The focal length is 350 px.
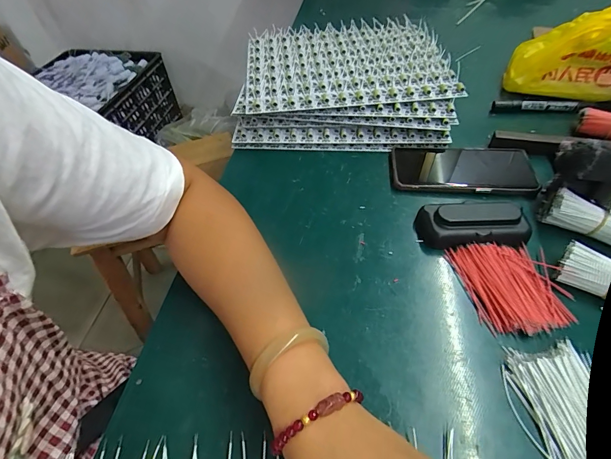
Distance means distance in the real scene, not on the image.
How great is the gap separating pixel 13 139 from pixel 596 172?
45.7cm

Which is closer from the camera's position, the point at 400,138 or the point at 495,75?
the point at 400,138

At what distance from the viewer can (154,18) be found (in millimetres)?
1420

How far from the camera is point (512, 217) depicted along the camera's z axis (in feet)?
1.137

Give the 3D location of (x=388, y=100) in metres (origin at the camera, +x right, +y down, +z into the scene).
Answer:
(0.110, -0.171, 0.459)

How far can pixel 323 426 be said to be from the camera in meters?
0.199

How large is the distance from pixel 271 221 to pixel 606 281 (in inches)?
12.39

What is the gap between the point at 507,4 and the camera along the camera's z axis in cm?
78.9

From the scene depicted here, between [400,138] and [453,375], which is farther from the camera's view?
[400,138]

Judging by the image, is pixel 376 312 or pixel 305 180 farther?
pixel 305 180

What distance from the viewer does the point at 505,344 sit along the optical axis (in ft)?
0.962

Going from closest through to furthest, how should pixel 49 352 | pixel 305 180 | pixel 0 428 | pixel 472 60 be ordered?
pixel 0 428 → pixel 49 352 → pixel 305 180 → pixel 472 60

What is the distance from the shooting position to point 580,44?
1.486ft

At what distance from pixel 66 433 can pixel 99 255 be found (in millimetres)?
510

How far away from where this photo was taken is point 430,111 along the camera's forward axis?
17.75 inches

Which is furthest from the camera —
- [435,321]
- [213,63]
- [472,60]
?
[213,63]

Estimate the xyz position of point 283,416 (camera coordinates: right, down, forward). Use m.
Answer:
(-0.013, 0.112, 0.209)

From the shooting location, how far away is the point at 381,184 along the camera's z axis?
1.403 feet

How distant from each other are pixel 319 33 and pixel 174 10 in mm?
1068

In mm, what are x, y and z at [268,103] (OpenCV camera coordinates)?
(-49, -167, 463)

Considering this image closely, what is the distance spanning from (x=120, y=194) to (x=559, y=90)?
0.571 metres

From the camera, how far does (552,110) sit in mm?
490

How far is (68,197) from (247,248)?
0.128 m
